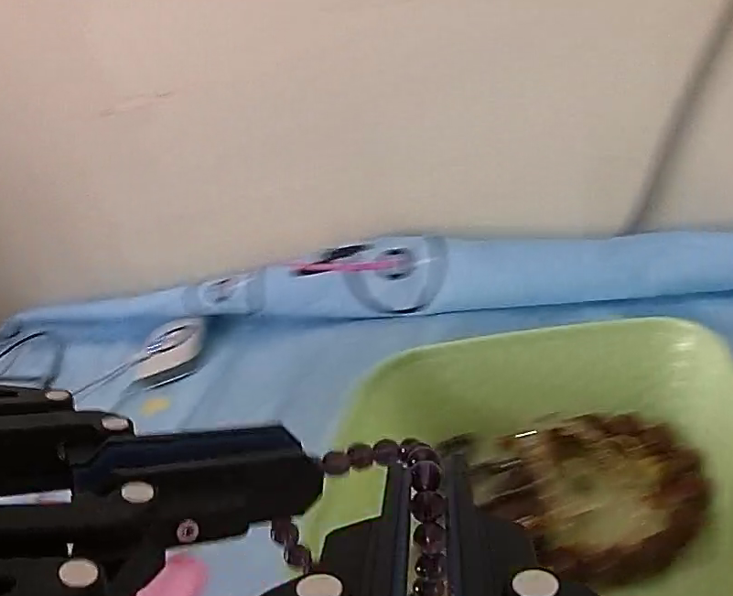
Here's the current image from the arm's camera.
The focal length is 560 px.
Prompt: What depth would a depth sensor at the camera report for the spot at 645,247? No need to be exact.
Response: 32 centimeters.

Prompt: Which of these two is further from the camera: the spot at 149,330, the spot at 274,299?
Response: The spot at 149,330.

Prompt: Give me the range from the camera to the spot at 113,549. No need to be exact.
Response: 9 centimeters.

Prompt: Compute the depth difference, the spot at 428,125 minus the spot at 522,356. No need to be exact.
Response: 11 centimeters.

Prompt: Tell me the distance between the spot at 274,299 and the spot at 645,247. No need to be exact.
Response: 27 centimeters.

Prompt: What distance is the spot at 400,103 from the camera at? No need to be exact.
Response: 36 centimeters.

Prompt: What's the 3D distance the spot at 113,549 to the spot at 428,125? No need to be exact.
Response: 33 centimeters.

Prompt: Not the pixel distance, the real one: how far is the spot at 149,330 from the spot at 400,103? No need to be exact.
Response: 32 centimeters.

